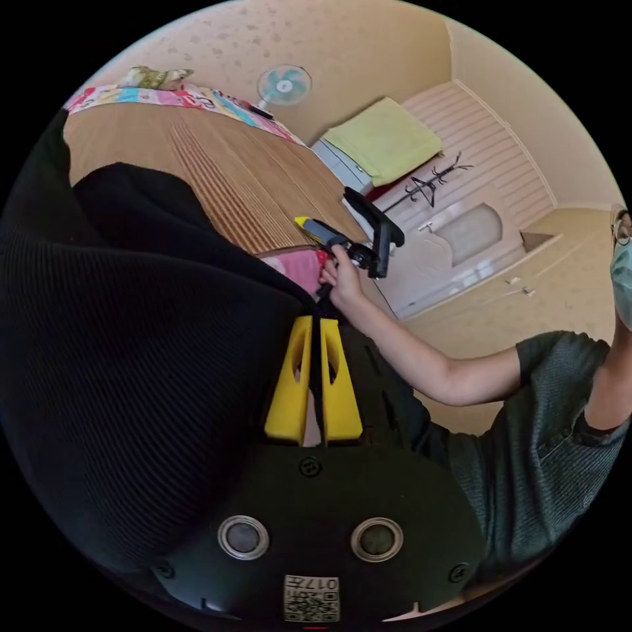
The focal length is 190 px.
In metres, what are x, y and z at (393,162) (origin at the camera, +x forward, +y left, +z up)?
(1.645, -0.918, 1.940)

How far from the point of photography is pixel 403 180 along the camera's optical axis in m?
1.926

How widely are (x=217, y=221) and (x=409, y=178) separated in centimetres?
276.3

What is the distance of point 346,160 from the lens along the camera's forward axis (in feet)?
6.003

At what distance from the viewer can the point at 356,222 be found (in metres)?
0.859

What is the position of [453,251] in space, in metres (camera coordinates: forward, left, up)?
(2.130, -1.937, 1.006)

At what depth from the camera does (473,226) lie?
5.914ft

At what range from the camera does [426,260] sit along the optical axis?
7.829ft

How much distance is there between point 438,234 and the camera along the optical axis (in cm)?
211.5

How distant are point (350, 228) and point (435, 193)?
2.226m

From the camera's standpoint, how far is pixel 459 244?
2034 millimetres

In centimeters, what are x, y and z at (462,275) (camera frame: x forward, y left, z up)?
(221.0, -214.3, 69.1)

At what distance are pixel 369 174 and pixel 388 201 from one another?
55.3 centimetres

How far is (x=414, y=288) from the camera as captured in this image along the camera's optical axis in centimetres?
267.9

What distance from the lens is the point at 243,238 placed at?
0.295m

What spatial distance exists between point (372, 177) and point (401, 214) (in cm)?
70.6

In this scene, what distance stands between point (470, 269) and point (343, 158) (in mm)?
2344
